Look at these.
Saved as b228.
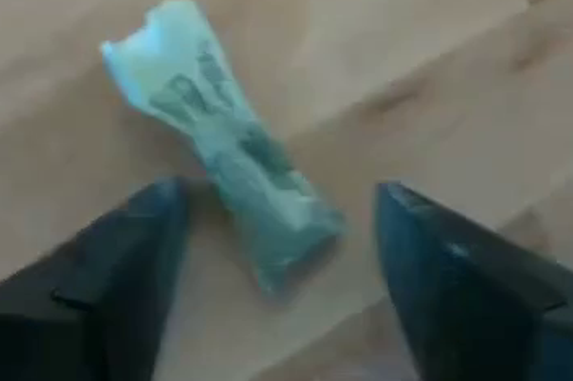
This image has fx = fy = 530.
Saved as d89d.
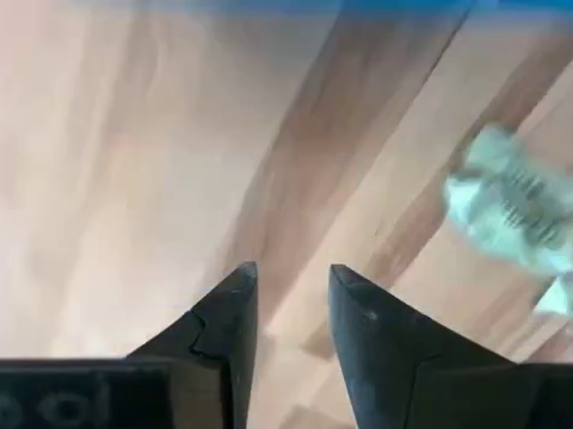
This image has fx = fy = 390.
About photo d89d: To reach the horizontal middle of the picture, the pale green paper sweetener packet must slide left.
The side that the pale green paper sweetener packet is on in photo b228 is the left.
